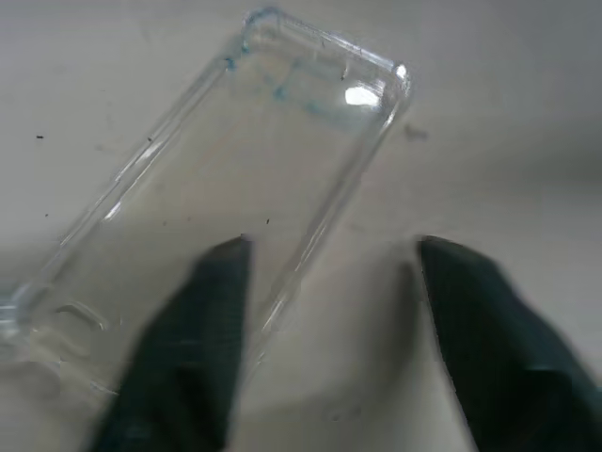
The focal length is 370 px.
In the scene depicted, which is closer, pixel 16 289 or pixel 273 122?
pixel 16 289

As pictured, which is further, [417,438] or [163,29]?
[163,29]

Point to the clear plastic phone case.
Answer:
[282, 141]

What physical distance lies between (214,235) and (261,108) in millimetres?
45

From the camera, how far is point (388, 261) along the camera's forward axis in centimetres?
10.1

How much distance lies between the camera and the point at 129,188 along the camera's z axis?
10.5 cm

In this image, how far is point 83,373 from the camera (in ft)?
0.279

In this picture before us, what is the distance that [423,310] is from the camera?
0.318 feet

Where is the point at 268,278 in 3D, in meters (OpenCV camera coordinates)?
(-0.009, 0.013, 0.098)

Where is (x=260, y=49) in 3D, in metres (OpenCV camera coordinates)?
(-0.014, -0.061, 0.125)

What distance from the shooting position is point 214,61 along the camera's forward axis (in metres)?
0.122

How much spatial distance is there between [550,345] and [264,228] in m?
0.070

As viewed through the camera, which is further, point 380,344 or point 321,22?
point 321,22

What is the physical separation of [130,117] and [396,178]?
82mm

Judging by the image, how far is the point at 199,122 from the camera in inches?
4.49

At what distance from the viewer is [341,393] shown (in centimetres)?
8.8

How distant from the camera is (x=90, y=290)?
93mm

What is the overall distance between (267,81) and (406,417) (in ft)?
0.345
